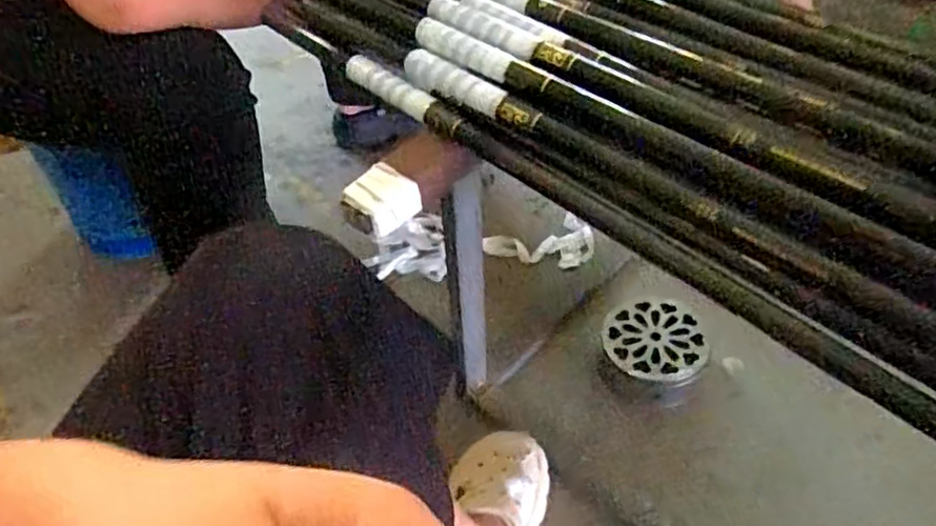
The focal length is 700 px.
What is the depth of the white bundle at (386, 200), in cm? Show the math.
Edge pixels: (352, 227), (411, 179)
True span: about 4.9 cm
Span in the image = sqrt((411 - 352)^2 + (227 - 179)^2) = 76 px
Depth = focal length * true span / span in the image = 700 * 4.9 / 76 = 45.1 cm
